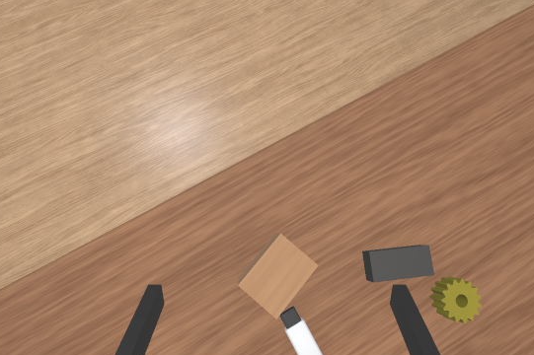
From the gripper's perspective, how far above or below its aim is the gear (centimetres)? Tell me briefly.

Target offset 9.2 cm down.

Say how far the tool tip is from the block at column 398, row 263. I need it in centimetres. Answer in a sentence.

It's 14.8 cm.

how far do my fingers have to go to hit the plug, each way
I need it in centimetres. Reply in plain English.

1.9 cm to the right, 10.8 cm down and 7.1 cm forward in the gripper frame.

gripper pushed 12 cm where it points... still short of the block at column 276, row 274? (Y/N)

N

